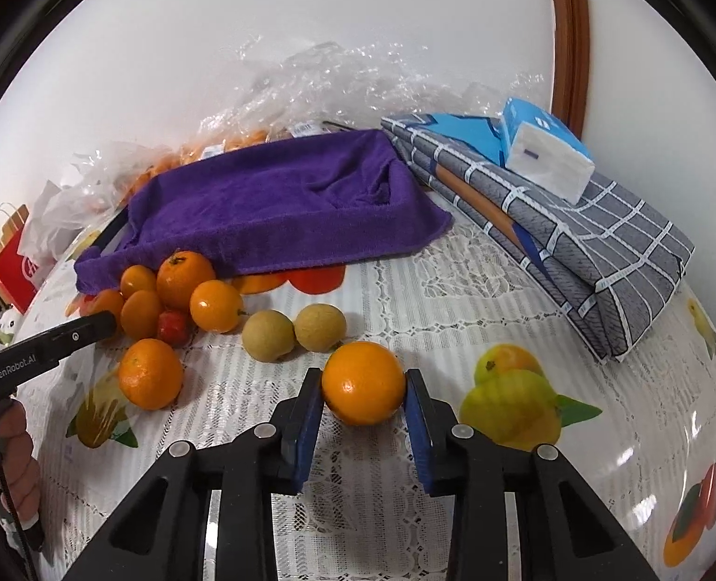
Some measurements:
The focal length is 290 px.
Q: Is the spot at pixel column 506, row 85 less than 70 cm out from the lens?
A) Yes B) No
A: A
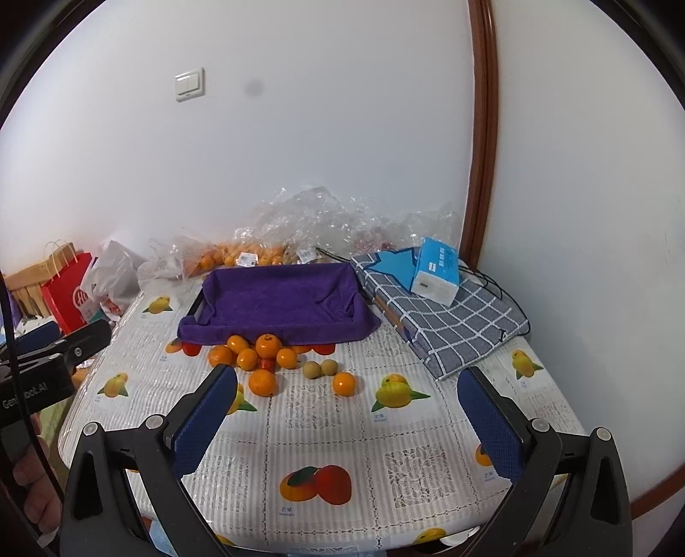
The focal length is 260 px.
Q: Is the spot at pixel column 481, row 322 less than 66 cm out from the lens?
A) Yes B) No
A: A
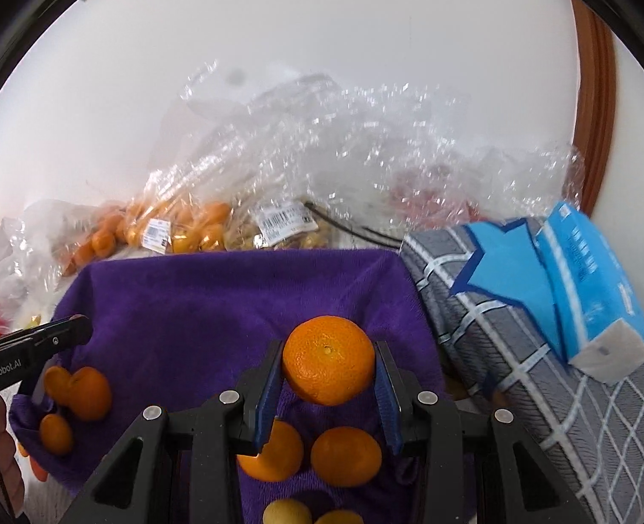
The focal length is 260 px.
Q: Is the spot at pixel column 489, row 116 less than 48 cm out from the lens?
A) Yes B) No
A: A
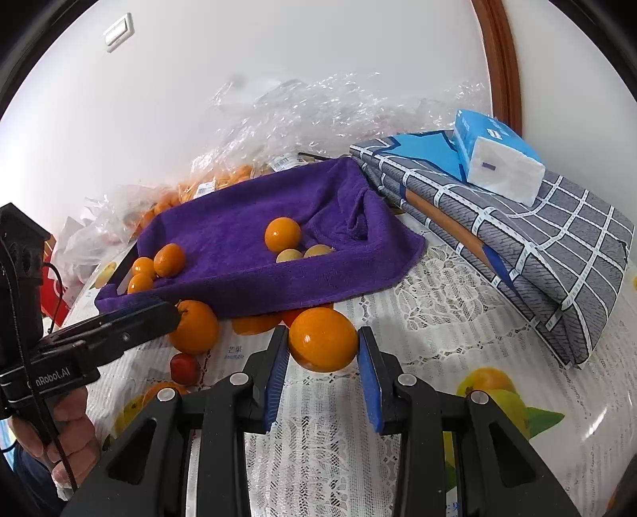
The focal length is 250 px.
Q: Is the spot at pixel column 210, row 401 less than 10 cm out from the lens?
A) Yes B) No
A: A
